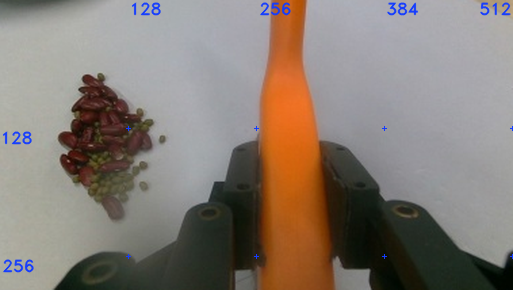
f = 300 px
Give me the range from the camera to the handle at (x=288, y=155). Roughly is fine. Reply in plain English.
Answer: About 4 inches.
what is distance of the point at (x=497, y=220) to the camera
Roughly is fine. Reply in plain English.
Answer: Estimated at 6 inches.
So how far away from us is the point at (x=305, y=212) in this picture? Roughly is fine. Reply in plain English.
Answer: Roughly 3 inches from the viewpoint.
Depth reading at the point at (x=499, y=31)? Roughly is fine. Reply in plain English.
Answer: Approximately 10 inches.
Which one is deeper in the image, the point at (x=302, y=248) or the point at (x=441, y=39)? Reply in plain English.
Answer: the point at (x=441, y=39)
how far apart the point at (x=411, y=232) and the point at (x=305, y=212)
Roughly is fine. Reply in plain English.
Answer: The distance is about 1 inch.
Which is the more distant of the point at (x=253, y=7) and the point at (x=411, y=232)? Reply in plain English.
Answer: The point at (x=253, y=7) is the farther one.
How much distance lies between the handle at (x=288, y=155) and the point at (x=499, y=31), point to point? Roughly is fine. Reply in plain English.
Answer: Estimated: 11 inches.
